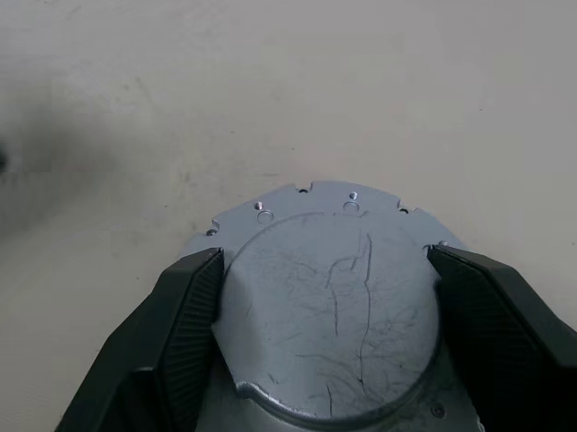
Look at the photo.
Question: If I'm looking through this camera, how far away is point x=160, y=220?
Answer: roughly 13.4 centimetres

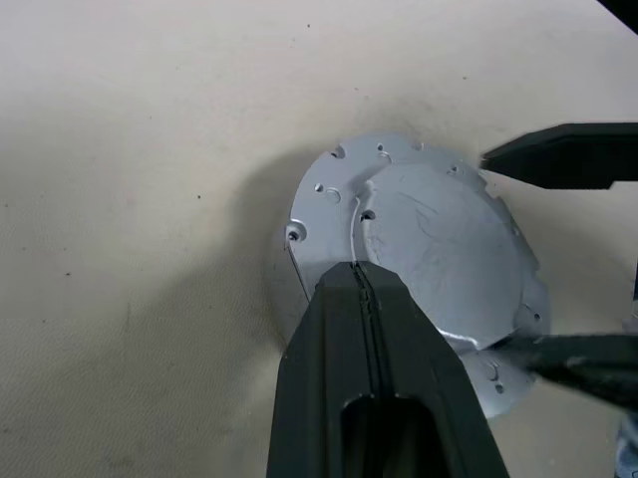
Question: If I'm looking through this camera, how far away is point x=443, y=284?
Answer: roughly 11.3 centimetres

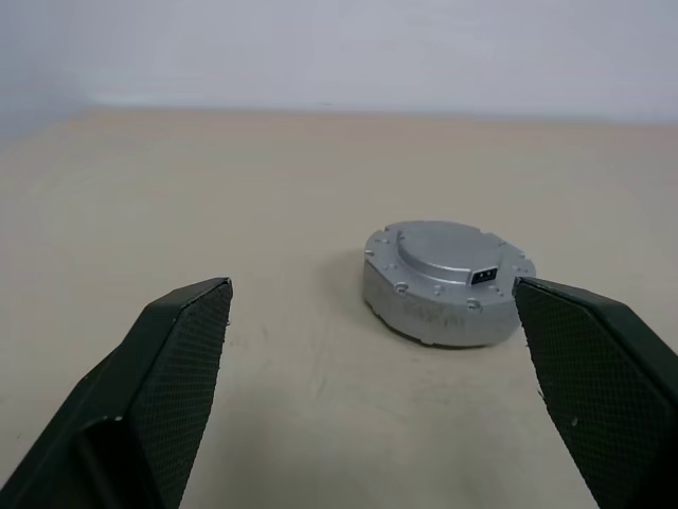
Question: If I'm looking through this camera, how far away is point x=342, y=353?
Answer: roughly 20.1 centimetres

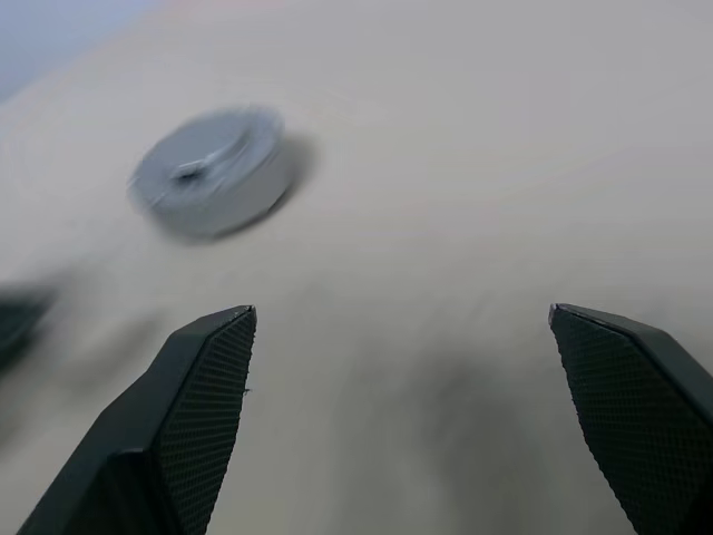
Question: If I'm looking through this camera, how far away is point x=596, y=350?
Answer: roughly 8.4 centimetres

